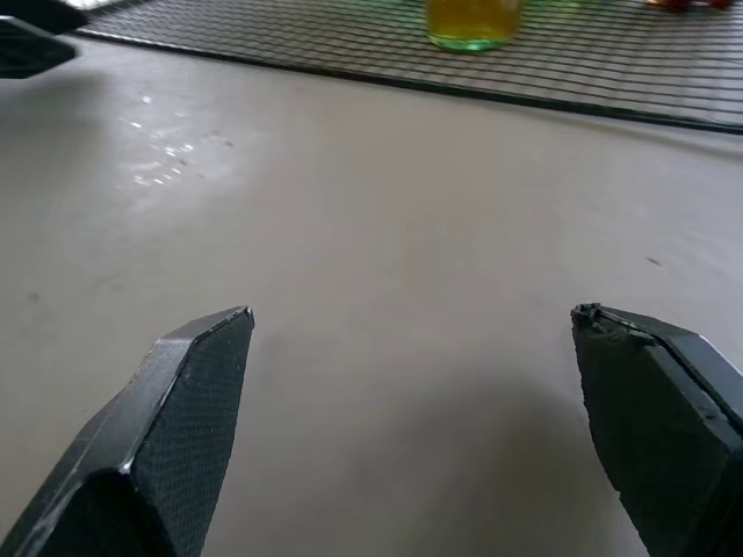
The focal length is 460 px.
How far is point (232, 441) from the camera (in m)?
0.086
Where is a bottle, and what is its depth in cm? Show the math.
Pixel: (470, 34)
Edges: (427, 26), (518, 26)
Size in pixels = 518 − 427 = 91 px
Actual size ≈ 5.4 cm
Depth = focal length × actual size ÷ size in pixels = 460 × 5.4 ÷ 91 = 27.3 cm
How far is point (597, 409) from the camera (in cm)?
8.7
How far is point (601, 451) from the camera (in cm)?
8.3
